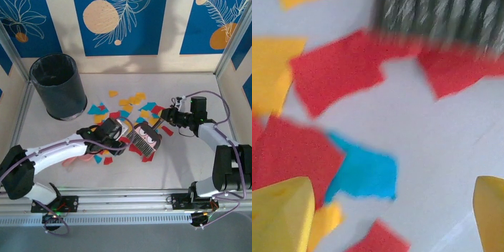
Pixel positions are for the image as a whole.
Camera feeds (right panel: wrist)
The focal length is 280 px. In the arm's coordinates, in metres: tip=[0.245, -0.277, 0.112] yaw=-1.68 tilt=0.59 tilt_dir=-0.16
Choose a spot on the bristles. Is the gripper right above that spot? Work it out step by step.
Bristles: at (496, 8)
Spot straight below the gripper: (389, 158)
Offset right in the picture: about 0.048 m
Offset up in the picture: about 0.074 m
Picture right, in the arm's axes = (cos(yaw), sin(yaw)) = (cos(-1.68), sin(-1.68)) = (-0.109, -0.994)
Picture up, in the arm's axes = (-sin(yaw), cos(yaw)) = (0.994, -0.109)
Move = offset right * picture right + offset up * picture up = 0.048 * (-0.109, -0.994) + 0.074 * (0.994, -0.109) = (0.068, -0.056) m
Goal = tip + move = (0.245, -0.277) + (0.068, -0.056) = (0.313, -0.333) m
Length of the move = sqrt(0.068^2 + (-0.056)^2) = 0.088 m
Lined up (within 0.02 m)? 0.088 >= 0.02, so no
